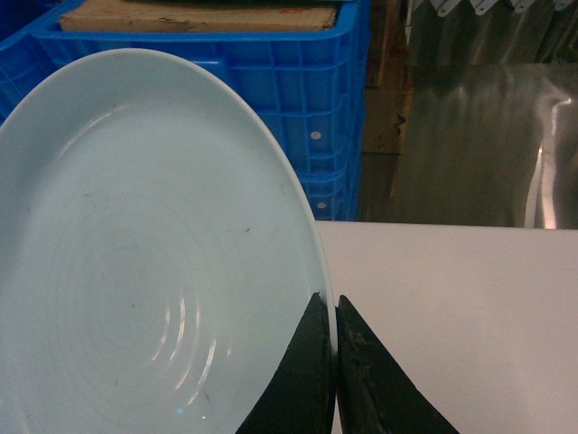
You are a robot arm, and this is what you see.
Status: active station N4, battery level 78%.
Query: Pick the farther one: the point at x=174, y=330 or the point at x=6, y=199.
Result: The point at x=6, y=199.
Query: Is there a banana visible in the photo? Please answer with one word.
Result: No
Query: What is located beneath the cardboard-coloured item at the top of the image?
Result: A blue plastic crate is located beneath the cardboard-coloured item.
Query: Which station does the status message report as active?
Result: The status message reports station N4 as active.
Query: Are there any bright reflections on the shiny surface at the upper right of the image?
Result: Yes, a bright reflection of light is visible on the shiny surface at the upper right.
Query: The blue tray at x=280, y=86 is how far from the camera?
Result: 34.3 centimetres.
